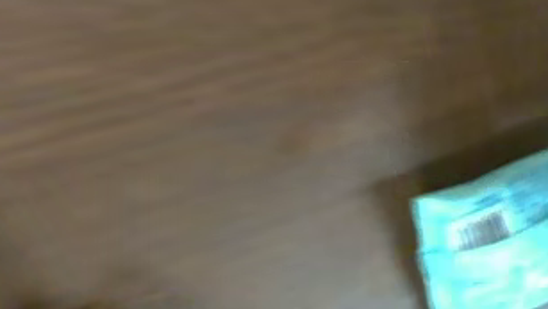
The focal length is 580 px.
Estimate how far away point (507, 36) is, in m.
0.291
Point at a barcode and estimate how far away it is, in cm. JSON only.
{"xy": [481, 231], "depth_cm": 26.1}
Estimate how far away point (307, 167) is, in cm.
25.0
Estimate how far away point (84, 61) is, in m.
0.211
